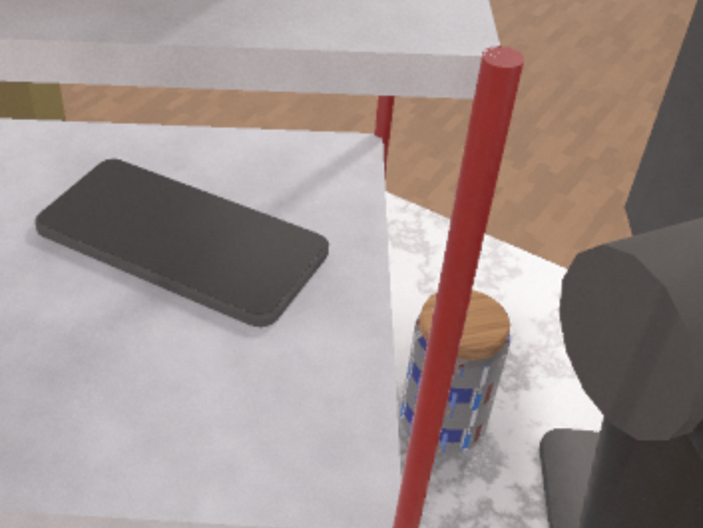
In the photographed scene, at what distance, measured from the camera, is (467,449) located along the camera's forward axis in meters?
0.899

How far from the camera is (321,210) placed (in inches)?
19.49

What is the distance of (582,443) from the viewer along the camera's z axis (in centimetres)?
91.3

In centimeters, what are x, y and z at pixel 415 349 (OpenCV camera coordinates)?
(5.7, 7.9, 84.2)

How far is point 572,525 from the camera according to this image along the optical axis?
843 millimetres

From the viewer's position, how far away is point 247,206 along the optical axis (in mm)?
493

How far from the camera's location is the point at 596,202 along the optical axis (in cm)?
277.3

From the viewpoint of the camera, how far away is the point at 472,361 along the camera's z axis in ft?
2.663

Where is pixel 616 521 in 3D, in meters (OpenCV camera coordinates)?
(0.123, 0.121, 0.439)

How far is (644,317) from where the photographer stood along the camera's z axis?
1.189ft

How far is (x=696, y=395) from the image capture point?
34.8 centimetres
